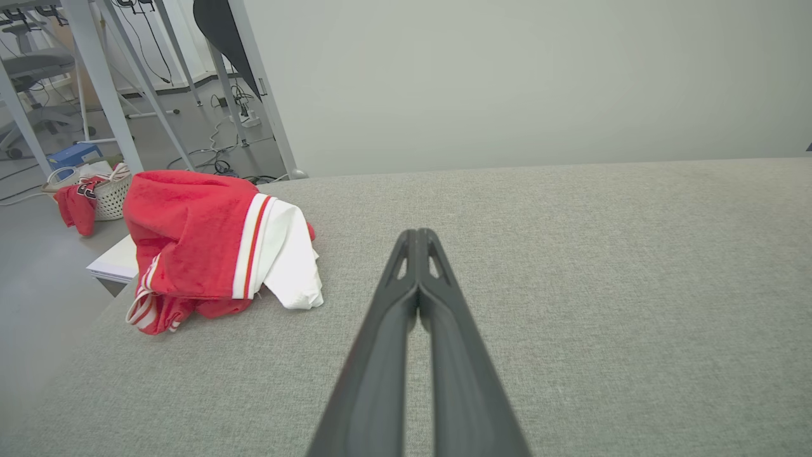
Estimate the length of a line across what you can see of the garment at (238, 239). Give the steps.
Actual size ~ 17.3 cm
Opposite edges: (136, 255), (311, 228)
Size in the image = sqrt((311 - 136)**2 + (255 - 228)**2) = 177 px
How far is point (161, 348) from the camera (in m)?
0.256
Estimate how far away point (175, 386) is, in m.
0.228
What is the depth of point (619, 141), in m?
0.620
